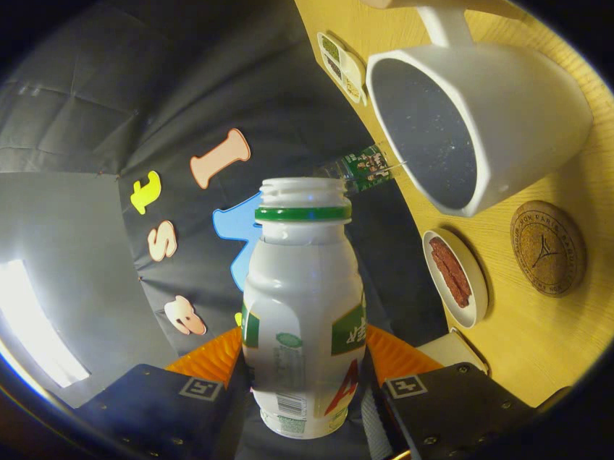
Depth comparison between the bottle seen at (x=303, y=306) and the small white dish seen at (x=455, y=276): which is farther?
The farther one is the small white dish.
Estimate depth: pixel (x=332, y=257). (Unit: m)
Somewhere near 0.087m.
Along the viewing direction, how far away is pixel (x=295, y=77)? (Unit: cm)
72.4cm.
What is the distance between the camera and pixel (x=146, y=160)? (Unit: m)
0.963m, roughly.
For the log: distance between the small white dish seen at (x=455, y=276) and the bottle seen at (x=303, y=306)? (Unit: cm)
Straight line: 28.6cm.
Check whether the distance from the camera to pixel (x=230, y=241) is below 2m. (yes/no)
yes
